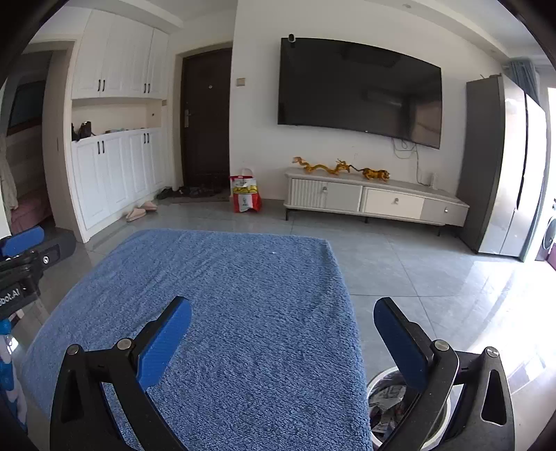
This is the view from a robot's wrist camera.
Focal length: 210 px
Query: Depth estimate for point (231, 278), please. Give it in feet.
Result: Its depth is about 1.4 feet.
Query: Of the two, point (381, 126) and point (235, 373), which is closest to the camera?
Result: Point (235, 373), by the look of it.
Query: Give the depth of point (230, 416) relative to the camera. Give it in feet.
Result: It's about 0.6 feet away.
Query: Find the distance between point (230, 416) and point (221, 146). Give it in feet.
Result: 9.1 feet
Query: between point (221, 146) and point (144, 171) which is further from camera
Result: That's point (221, 146).
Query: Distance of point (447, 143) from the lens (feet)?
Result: It's 5.0 feet away.
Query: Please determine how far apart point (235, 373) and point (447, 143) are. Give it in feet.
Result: Estimated: 7.9 feet.
